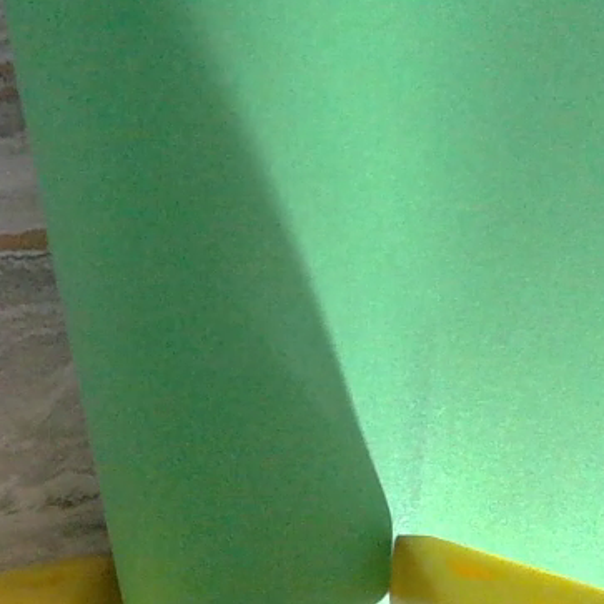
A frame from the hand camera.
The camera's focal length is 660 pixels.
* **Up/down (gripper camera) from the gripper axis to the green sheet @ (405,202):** up
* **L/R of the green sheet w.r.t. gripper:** right
